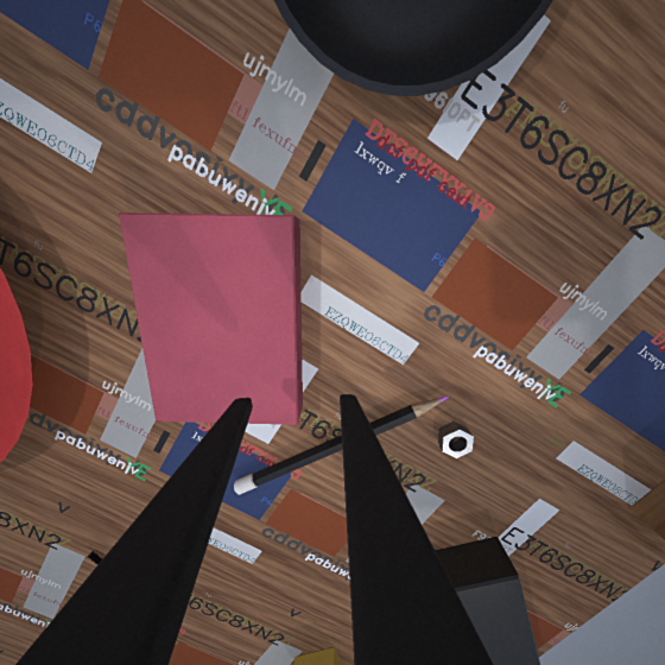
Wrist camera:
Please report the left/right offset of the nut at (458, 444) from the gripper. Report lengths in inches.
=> Best guess: 3.4 in right.
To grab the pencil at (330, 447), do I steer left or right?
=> Easy: right.
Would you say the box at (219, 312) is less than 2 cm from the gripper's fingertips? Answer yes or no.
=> no
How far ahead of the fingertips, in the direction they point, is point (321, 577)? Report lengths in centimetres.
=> Something like 1.7 cm.
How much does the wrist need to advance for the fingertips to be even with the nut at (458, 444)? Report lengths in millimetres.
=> Close to 30 mm.
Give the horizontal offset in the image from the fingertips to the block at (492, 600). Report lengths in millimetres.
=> For the block at (492, 600): 107 mm right.
